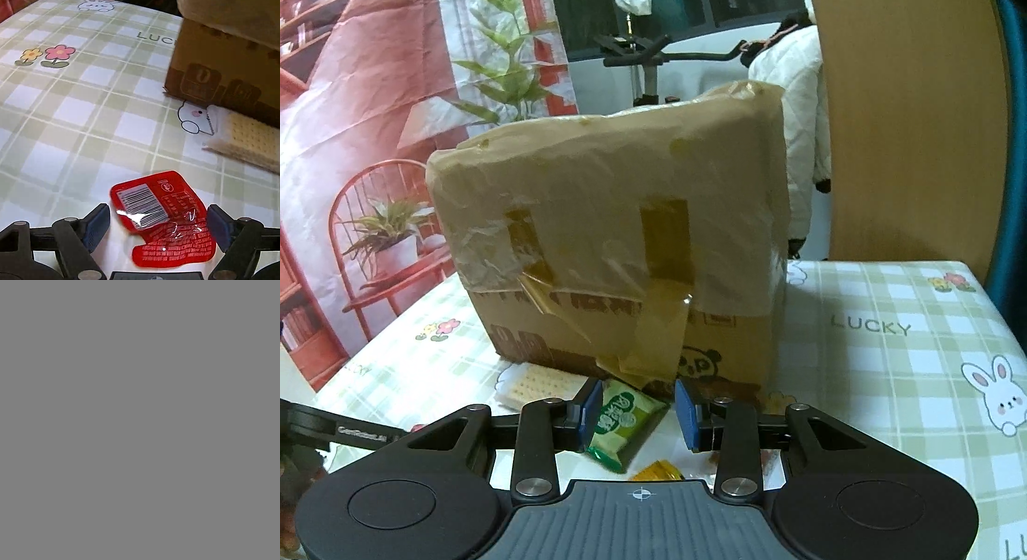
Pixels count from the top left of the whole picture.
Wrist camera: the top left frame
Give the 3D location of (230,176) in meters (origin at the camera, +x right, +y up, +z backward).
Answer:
(0.090, -0.037, -0.218)

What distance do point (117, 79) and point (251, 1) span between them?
177 millimetres

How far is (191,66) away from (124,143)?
0.101 m

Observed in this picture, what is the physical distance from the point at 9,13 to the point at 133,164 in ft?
2.675

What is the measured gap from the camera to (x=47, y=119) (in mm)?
229

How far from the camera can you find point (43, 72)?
271 millimetres

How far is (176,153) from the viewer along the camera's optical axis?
0.743ft

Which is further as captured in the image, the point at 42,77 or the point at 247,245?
the point at 42,77

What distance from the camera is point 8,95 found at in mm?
243

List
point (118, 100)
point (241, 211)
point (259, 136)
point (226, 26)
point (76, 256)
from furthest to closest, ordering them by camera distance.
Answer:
point (118, 100) → point (259, 136) → point (241, 211) → point (226, 26) → point (76, 256)

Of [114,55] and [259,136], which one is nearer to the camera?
[259,136]

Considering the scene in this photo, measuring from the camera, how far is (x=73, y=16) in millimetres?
367

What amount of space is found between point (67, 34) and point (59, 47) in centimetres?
4.1

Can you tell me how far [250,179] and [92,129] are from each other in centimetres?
17.0

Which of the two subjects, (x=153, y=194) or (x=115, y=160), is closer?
(x=153, y=194)

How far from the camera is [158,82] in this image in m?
0.278

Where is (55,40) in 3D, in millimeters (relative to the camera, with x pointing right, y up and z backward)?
(-132, 153, -315)

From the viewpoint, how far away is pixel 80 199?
0.609 feet

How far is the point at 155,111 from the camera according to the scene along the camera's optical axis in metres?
0.254

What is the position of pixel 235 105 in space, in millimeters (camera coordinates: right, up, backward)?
(103, 39, -235)

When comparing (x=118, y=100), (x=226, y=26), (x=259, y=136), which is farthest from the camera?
(x=118, y=100)

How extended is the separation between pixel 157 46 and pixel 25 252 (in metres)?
0.323

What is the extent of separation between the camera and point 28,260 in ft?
0.206
